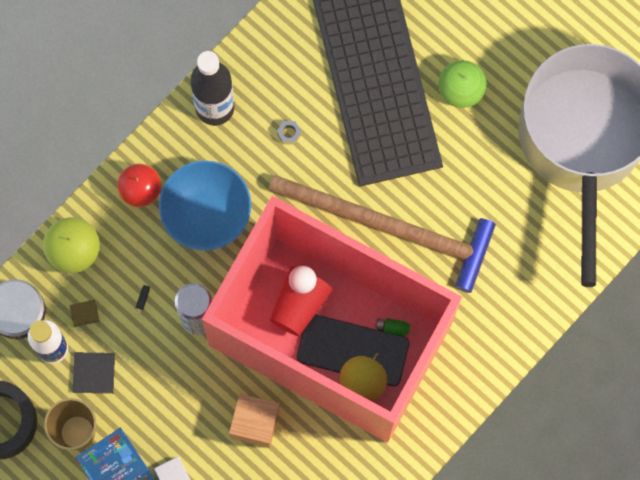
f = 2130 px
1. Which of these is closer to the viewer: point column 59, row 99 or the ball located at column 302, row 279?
ball located at column 302, row 279
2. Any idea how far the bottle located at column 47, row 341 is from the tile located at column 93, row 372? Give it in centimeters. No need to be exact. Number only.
14
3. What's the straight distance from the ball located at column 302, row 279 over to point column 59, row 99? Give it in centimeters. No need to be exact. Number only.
125
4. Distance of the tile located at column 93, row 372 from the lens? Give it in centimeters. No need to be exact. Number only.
313
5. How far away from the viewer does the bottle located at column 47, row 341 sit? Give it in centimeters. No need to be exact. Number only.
302
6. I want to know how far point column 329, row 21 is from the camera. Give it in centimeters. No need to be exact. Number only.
324
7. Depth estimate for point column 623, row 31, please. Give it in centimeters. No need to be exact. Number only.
326
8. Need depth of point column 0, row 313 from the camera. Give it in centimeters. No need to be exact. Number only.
312
